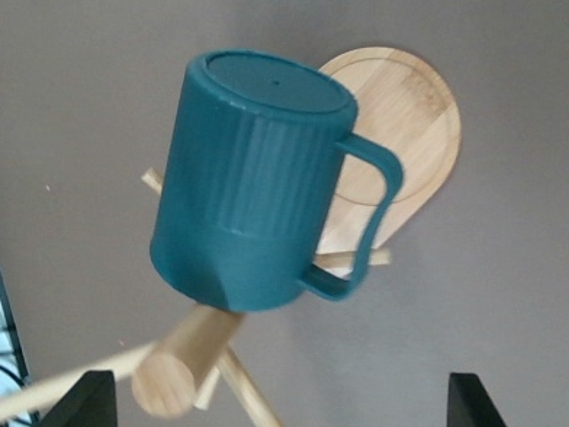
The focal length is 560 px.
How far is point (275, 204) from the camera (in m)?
0.231
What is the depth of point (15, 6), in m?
0.487
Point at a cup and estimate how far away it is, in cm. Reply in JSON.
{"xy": [264, 137], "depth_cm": 21.7}
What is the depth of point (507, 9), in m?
0.449
